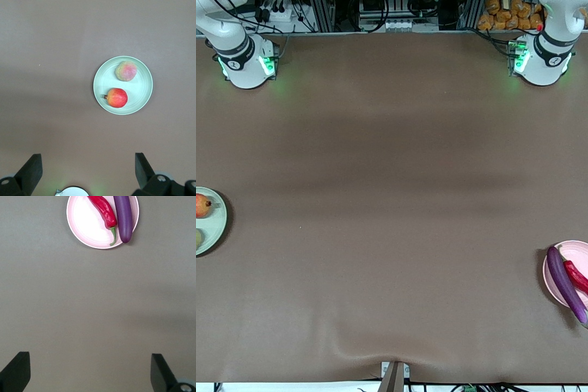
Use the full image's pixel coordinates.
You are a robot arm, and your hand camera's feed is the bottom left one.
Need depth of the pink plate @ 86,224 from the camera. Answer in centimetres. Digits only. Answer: 57.8
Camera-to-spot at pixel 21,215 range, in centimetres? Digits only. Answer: 59.1
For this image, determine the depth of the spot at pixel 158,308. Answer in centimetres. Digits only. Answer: 60.9
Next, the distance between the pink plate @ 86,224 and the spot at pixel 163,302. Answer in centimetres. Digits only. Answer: 31.7
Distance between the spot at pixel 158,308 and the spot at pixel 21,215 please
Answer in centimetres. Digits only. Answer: 48.2
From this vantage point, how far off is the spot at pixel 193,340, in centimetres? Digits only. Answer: 61.8
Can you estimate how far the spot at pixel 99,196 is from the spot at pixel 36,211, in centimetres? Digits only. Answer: 18.9
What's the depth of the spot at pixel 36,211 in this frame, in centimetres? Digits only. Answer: 58.7
